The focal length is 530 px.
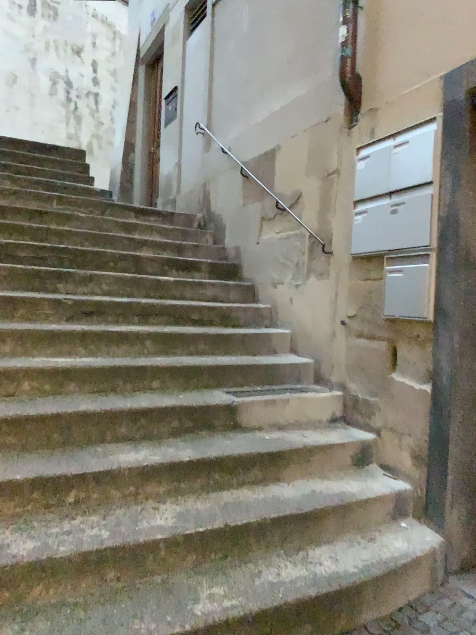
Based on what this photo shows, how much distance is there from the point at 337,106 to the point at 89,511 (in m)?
2.64

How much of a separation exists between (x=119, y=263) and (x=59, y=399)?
1705 millimetres

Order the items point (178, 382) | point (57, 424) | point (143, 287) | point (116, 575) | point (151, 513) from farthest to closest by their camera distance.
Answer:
point (143, 287) > point (178, 382) > point (57, 424) > point (151, 513) > point (116, 575)

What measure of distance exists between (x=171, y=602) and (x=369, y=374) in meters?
1.62

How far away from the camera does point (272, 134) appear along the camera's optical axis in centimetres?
401

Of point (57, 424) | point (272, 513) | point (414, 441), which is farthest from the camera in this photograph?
point (414, 441)

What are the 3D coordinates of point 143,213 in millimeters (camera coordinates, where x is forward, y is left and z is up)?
(4969, 874, 911)

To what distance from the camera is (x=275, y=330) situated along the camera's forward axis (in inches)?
143

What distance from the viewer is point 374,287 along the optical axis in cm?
288

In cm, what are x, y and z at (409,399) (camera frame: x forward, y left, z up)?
(261, -85, -44)

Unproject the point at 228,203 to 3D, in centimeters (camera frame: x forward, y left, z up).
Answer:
(470, 8, 95)

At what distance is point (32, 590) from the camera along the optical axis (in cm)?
169

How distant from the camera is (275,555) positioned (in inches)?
81.7

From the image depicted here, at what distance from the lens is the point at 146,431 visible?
2.45 m

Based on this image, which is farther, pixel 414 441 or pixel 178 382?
pixel 178 382

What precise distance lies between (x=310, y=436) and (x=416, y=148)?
1512 mm

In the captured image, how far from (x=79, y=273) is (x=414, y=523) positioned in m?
2.60

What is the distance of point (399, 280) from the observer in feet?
8.77

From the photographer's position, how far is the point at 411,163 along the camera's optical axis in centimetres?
259

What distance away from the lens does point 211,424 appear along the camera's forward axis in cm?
265

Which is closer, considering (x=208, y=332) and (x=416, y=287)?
(x=416, y=287)

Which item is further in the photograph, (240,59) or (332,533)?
(240,59)

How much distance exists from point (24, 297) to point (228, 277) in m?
1.61
